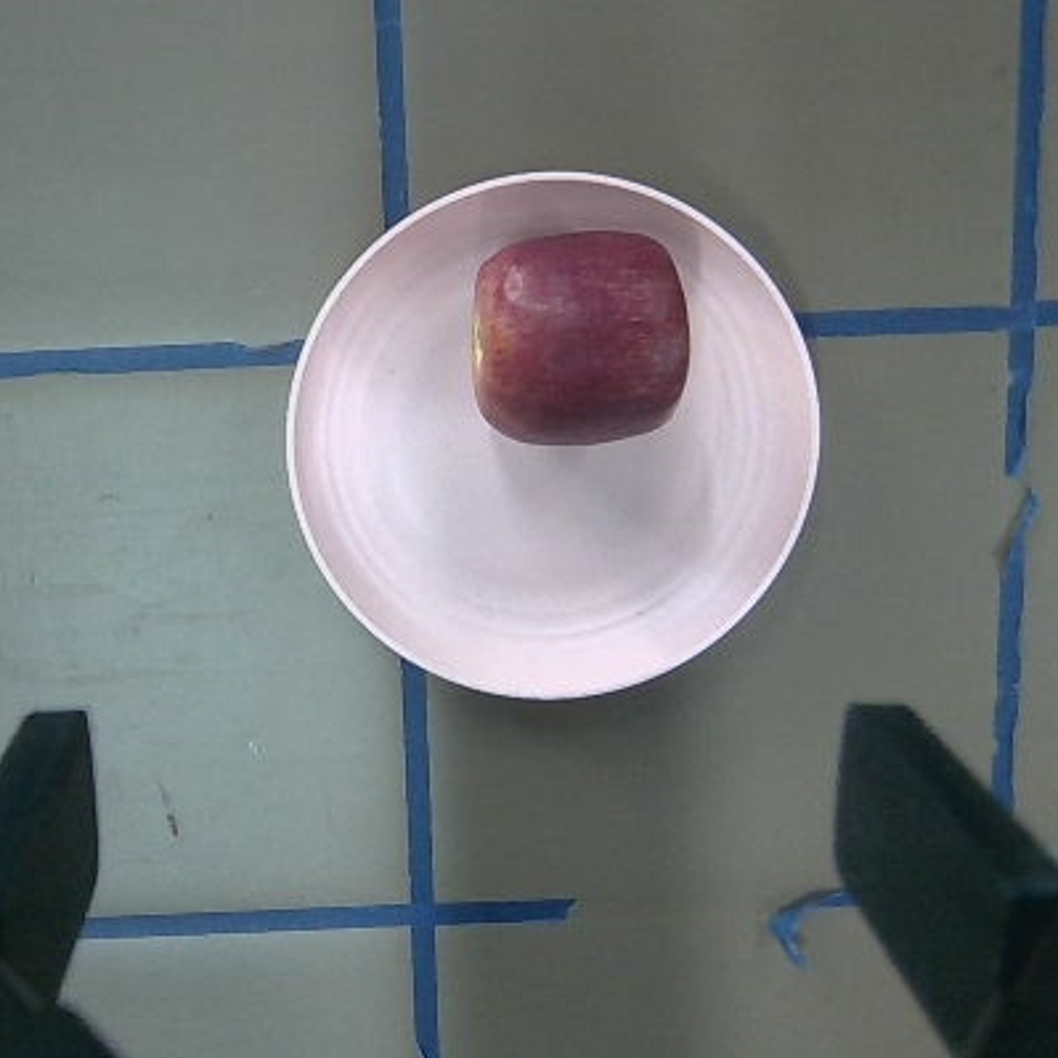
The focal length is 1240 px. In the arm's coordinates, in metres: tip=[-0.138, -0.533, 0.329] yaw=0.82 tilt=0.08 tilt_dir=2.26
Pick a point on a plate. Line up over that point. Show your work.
Plate: pixel (526, 571)
Spot straight below the gripper: (415, 436)
Gap right in the picture ≈ 0.043 m
Gap up in the picture ≈ -0.055 m
Picture right, in the arm's axes = (cos(yaw), sin(yaw)) = (cos(0.82), sin(0.82)) = (0.682, 0.731)
Picture up, in the arm's axes = (-sin(yaw), cos(yaw)) = (-0.731, 0.682)
Move = gap right * picture right + gap up * picture up = 0.043 * (0.682, 0.731) + (-0.055) * (-0.731, 0.682) = (0.070, -0.006) m
Target = tip + move = (-0.138, -0.533) + (0.070, -0.006) = (-0.068, -0.539) m
Length of the move = sqrt(0.070^2 + (-0.006)^2) = 0.070 m
Lined up to begin with (within 0.02 m)? 0.070 >= 0.02, so no
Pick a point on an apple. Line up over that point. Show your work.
Apple: pixel (579, 327)
Spot straight below the gripper: (415, 436)
Gap right in the picture ≈ 0.051 m
Gap up in the picture ≈ 0.044 m
Picture right, in the arm's axes = (cos(yaw), sin(yaw)) = (cos(0.82), sin(0.82)) = (0.682, 0.731)
Picture up, in the arm's axes = (-sin(yaw), cos(yaw)) = (-0.731, 0.682)
Move = gap right * picture right + gap up * picture up = 0.051 * (0.682, 0.731) + 0.044 * (-0.731, 0.682) = (0.003, 0.067) m
Target = tip + move = (-0.138, -0.533) + (0.003, 0.067) = (-0.135, -0.466) m
Length of the move = sqrt(0.003^2 + 0.067^2) = 0.067 m
Lined up to begin with (within 0.02 m)? 0.067 >= 0.02, so no
